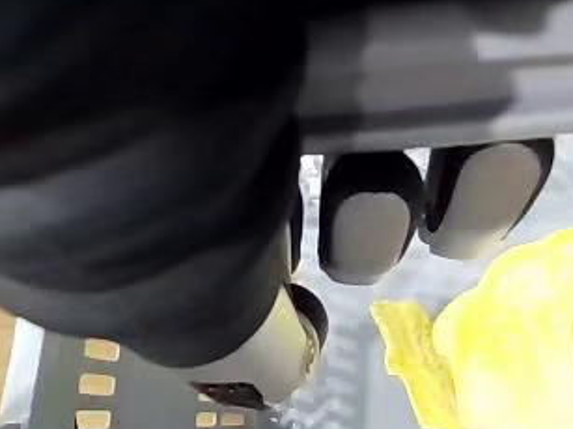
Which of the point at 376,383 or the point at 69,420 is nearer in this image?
the point at 69,420

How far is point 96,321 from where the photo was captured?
67 millimetres

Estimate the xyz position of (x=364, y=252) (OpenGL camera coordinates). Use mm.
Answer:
(14, -7, -101)

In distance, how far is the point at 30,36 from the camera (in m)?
0.042

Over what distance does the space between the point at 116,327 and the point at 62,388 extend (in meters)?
0.157

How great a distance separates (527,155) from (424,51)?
30mm

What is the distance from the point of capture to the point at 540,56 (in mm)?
71

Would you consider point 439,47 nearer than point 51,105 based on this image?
No

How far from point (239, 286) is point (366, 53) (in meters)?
0.032

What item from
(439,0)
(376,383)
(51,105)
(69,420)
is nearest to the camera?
(51,105)

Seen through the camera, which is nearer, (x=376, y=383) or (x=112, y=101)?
(x=112, y=101)

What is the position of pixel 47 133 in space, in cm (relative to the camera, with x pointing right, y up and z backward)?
(-2.0, 0.7, -4.7)

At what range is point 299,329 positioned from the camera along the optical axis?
0.314ft

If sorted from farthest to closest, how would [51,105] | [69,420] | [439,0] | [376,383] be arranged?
1. [376,383]
2. [69,420]
3. [439,0]
4. [51,105]

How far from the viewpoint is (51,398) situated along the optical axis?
7.83 inches

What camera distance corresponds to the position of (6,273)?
0.198ft

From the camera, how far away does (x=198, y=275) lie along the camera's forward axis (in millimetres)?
64

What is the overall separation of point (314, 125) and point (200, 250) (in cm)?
2.2

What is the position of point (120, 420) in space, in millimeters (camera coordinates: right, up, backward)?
(-73, -91, -235)

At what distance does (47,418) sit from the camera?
0.197 meters

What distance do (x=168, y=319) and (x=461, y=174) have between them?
0.169ft

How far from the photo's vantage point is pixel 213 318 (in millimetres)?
74
